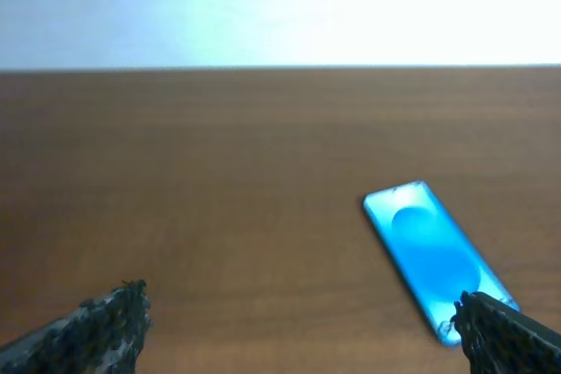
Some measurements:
How far is the phone seen at (444, 268) from where the fingertips are?
Options: 3.9 inches | 6.2 inches | 9.6 inches
Answer:
9.6 inches
